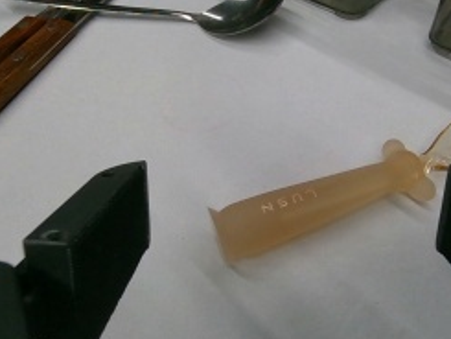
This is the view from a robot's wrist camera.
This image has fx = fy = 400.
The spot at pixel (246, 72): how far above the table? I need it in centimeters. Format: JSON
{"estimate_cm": 0.0}

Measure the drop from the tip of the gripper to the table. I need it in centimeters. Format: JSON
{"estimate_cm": 3.5}

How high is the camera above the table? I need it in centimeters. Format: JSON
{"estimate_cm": 12.7}

